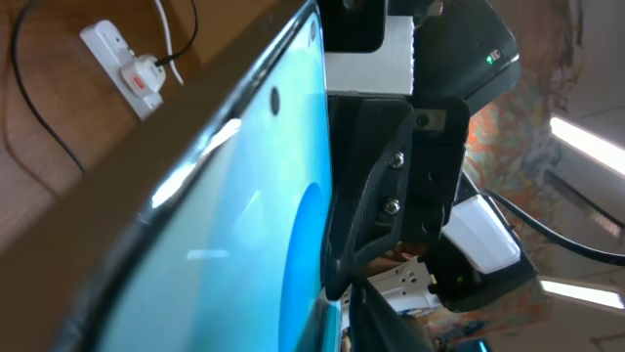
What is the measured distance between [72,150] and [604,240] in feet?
11.36

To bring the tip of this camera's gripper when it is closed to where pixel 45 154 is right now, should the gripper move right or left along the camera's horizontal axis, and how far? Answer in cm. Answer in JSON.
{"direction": "left", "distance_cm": 26.9}

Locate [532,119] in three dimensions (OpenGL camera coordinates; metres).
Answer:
(1.744, 0.453, -2.489)

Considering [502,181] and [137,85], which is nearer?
[137,85]

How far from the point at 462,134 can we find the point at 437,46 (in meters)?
0.07

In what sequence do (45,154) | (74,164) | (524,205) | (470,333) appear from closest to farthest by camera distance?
(45,154)
(74,164)
(524,205)
(470,333)

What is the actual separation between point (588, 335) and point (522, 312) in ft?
1.64

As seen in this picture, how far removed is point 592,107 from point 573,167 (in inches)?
18.76

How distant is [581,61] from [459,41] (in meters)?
2.90

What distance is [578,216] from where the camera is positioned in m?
2.62

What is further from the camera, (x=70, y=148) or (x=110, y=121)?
(x=110, y=121)

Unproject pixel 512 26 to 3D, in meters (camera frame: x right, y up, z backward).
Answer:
(1.392, 1.048, -2.189)

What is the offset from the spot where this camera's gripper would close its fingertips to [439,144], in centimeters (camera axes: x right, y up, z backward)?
(5.7, 4.8, -4.5)

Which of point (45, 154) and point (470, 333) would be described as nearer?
point (45, 154)

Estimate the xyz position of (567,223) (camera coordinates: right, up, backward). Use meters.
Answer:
(2.172, -0.396, -2.668)

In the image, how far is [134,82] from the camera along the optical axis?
17.32 inches

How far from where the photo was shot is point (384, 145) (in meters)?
0.11

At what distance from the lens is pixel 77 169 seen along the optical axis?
1.142ft

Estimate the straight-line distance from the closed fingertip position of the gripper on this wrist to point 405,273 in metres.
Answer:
0.39

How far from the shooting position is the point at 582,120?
8.024 feet

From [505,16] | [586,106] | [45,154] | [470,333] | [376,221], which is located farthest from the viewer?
[470,333]

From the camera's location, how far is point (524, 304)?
117.55 inches

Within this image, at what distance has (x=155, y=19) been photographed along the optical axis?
610mm

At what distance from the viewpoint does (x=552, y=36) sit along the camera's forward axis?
2.21 meters

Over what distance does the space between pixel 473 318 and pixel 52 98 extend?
11.743 feet

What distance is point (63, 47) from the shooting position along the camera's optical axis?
0.38 metres

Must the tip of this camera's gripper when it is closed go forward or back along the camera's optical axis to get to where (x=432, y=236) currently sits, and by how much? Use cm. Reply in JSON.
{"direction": "forward", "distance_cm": 5.0}
